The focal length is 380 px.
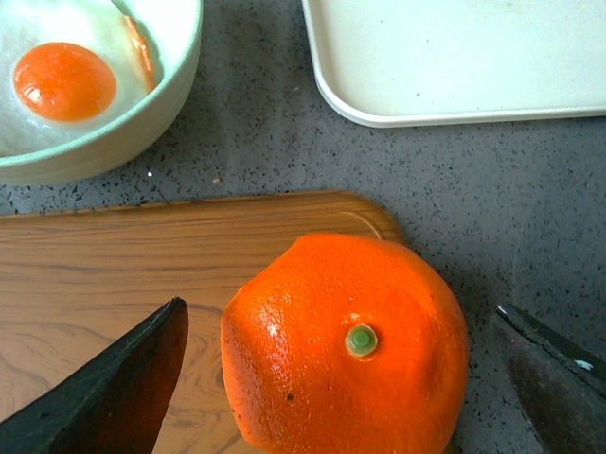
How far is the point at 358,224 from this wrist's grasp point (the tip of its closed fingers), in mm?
72

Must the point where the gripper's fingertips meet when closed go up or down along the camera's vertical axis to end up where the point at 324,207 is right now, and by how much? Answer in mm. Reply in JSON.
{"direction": "up", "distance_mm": 32}

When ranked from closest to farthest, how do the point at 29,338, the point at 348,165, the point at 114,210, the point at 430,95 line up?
the point at 29,338 < the point at 114,210 < the point at 348,165 < the point at 430,95

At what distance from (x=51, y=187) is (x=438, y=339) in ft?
0.570

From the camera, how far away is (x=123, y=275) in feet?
0.495

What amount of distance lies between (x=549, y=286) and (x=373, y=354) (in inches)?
5.36

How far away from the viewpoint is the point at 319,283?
0.324ft

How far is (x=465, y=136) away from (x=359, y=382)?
0.533 feet

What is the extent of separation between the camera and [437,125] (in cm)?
20.4

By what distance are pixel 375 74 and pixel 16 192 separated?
0.189m

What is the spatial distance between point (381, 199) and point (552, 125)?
4.58 inches

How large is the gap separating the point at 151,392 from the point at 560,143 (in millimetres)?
234

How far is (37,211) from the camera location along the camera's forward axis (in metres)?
0.168

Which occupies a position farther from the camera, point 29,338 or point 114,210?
point 114,210

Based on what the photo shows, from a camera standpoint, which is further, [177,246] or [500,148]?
[500,148]

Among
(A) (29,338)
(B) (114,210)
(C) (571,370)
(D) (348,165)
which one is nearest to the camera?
(C) (571,370)

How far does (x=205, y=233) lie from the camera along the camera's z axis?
0.160 meters

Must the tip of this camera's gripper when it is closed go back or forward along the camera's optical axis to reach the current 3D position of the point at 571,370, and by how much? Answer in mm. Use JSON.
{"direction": "back", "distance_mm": 28}

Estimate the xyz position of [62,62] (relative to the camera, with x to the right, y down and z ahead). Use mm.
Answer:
(-102, -72, 158)

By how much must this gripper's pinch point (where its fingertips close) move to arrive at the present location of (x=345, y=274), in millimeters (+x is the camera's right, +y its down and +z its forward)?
(2, -10, -2)

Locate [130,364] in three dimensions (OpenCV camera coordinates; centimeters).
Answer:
(-3.4, 2.6, 7.4)

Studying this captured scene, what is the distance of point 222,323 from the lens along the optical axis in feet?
0.358

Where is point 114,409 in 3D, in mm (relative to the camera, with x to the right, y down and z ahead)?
(-35, 33, 69)

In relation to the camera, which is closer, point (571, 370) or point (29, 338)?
point (571, 370)

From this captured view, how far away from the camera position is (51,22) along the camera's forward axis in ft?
0.548

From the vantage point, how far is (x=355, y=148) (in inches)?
7.64

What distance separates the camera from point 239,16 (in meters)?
0.215
